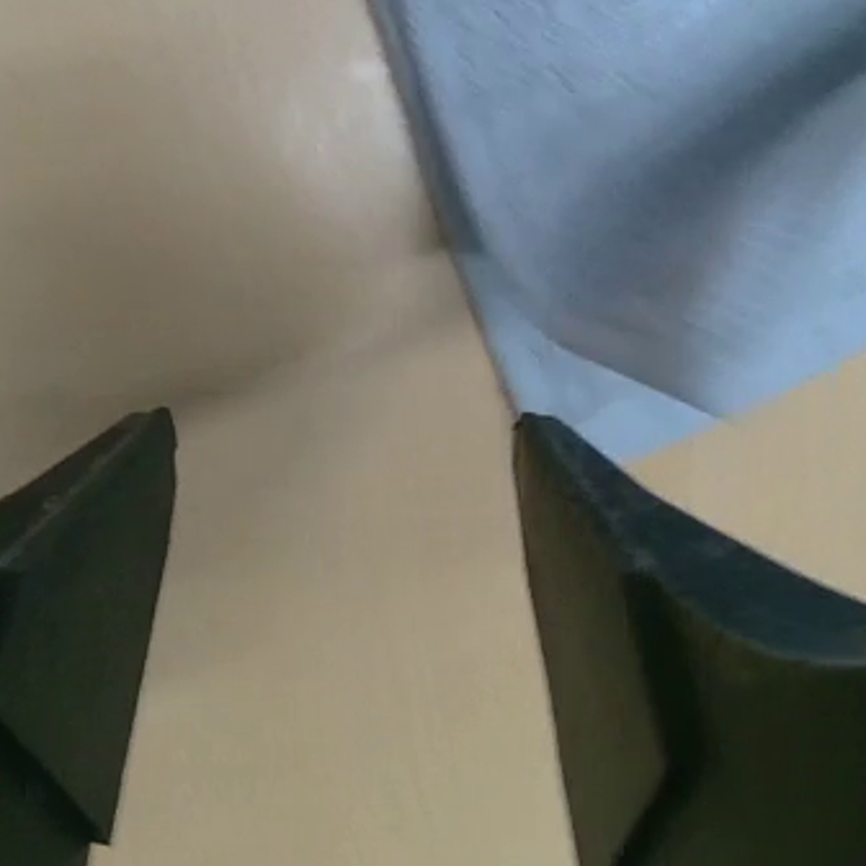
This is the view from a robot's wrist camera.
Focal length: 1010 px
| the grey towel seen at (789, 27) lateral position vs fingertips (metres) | 0.080 right |
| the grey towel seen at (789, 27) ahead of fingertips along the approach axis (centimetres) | 7.4 |
